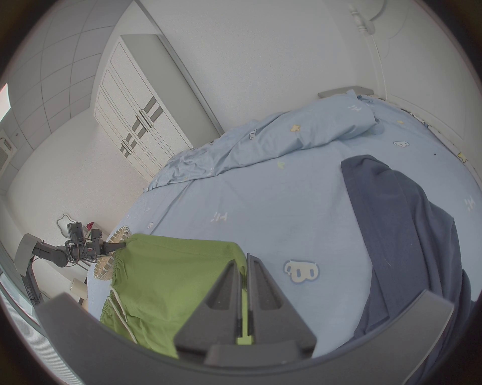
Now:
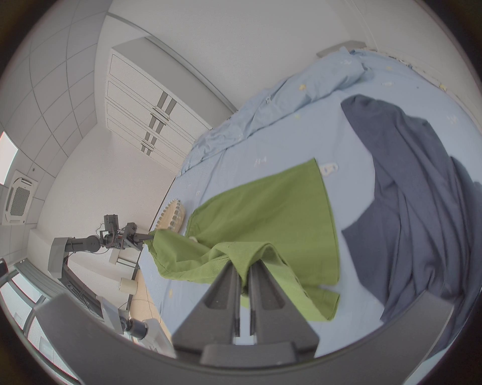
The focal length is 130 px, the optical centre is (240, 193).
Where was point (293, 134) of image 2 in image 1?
[269, 190]
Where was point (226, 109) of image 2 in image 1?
[214, 130]
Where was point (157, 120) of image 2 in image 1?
[141, 125]
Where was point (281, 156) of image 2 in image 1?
[246, 221]
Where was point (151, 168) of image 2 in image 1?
[125, 171]
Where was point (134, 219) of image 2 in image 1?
[100, 221]
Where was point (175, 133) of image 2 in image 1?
[155, 142]
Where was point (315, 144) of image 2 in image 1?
[294, 218]
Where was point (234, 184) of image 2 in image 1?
[183, 236]
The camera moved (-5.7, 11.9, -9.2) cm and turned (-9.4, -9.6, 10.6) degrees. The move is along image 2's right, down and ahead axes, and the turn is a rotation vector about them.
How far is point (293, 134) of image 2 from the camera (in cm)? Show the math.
Match in image 1: (269, 190)
Lens distortion: too large to triangulate
Depth ≈ 39.1 cm
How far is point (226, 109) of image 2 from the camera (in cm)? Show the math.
Match in image 1: (214, 130)
Lens distortion: too large to triangulate
Depth ≈ 148.8 cm
